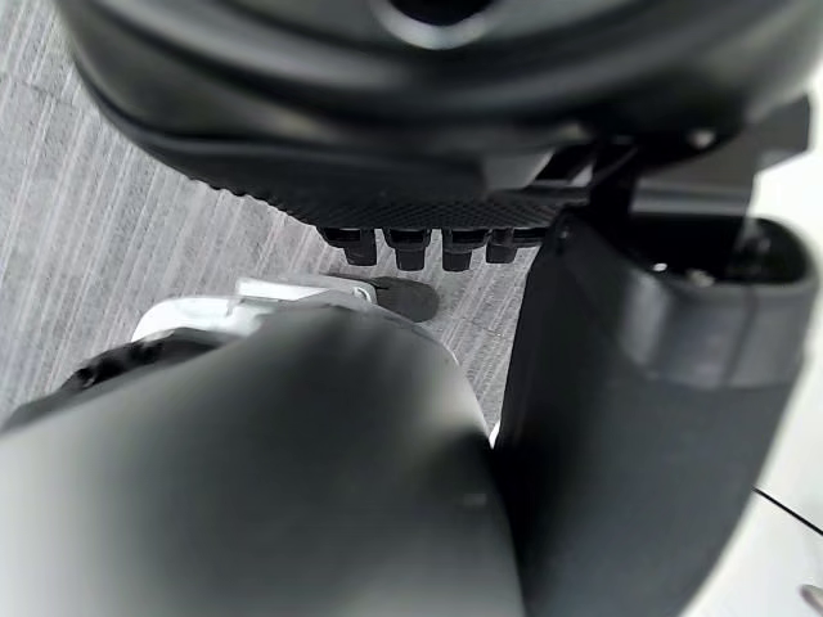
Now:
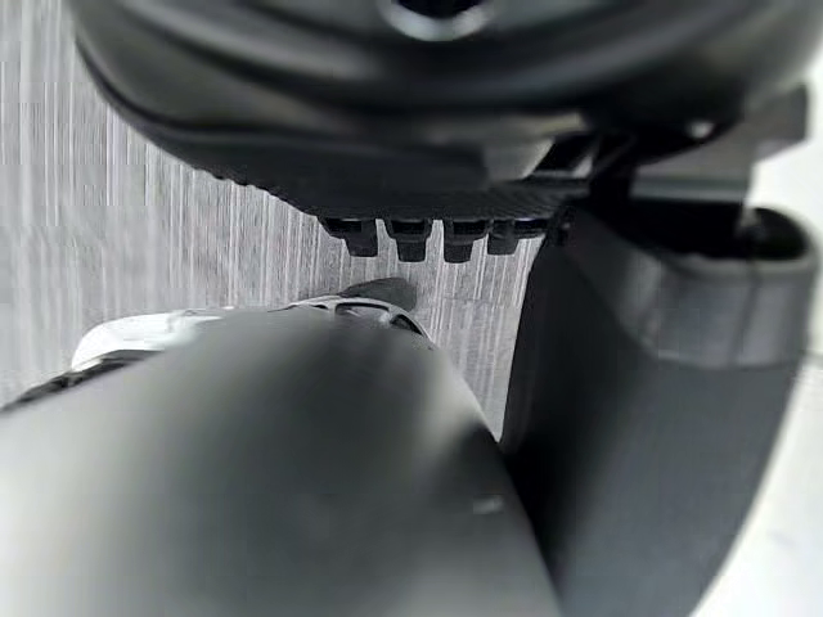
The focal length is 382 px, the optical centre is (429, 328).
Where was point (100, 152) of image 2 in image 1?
hidden
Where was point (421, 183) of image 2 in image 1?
on the gripper
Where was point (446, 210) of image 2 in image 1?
on the gripper
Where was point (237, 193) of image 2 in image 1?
hidden
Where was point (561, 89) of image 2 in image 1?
on the gripper
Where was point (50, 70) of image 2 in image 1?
out of view
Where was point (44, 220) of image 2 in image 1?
hidden
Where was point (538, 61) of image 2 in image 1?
on the gripper
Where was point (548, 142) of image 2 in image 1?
on the gripper
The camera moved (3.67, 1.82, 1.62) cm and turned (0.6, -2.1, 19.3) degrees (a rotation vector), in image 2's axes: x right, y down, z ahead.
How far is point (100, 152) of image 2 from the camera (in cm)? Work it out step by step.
Match in image 1: hidden, so can't triangulate
Depth by eye ≈ 50.4 cm
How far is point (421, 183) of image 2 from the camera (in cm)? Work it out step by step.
Match in image 1: it moves with the camera, so can't triangulate
Depth by eye ≈ 5.9 cm
